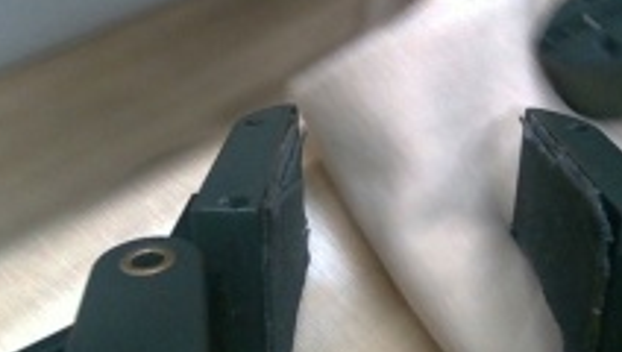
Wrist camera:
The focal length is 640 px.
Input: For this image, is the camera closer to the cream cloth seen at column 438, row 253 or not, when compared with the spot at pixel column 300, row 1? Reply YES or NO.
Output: YES
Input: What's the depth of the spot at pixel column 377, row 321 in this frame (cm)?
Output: roughly 10.6 centimeters
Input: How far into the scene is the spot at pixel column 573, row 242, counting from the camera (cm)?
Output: roughly 7.5 centimeters
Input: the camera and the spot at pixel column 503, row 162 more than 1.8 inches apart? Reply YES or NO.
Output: YES
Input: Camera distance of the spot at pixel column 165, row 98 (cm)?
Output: roughly 12.0 centimeters
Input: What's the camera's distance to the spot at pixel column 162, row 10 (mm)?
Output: roughly 128 millimeters
